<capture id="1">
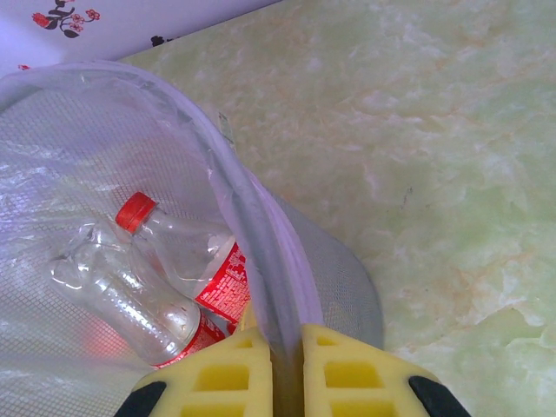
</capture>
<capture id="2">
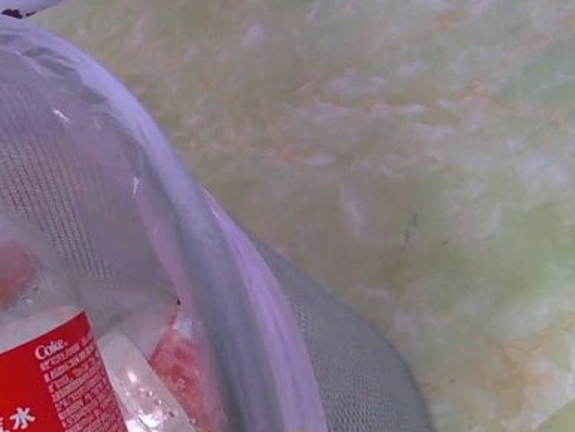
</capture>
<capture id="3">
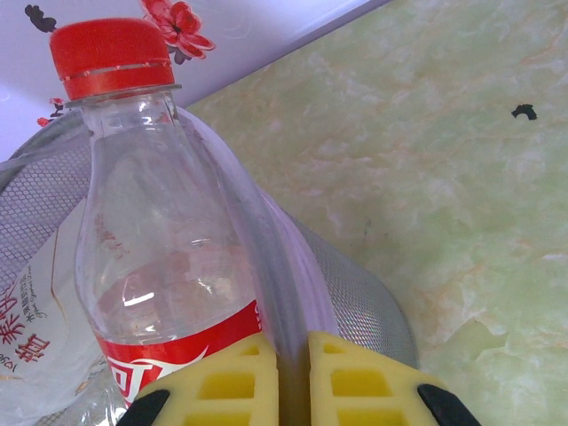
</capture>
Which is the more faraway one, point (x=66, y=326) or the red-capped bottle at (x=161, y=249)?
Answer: point (x=66, y=326)
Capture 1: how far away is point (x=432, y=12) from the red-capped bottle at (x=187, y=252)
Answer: around 14.5 inches
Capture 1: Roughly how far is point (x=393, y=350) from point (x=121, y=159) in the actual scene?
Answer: around 11.3 inches
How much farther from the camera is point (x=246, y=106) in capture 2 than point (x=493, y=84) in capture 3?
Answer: 3.7 inches
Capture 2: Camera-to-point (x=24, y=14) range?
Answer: around 24.0 inches
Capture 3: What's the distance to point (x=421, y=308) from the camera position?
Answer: around 12.8 inches
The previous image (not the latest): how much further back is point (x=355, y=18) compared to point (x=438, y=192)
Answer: around 2.5 inches
